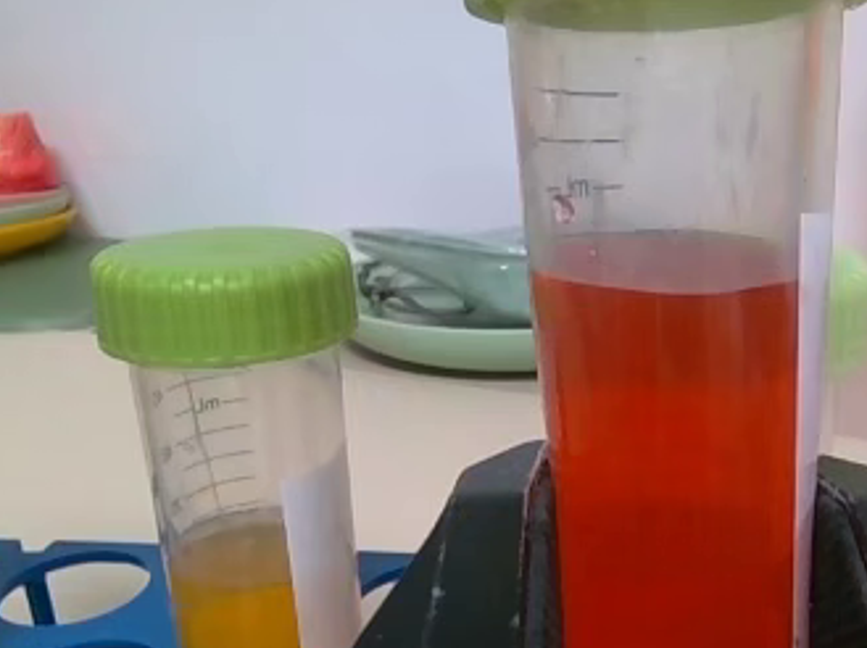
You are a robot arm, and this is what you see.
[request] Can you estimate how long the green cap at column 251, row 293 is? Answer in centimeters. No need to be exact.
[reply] 3 centimetres
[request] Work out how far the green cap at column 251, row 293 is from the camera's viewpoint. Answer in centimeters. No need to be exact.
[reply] 12 centimetres
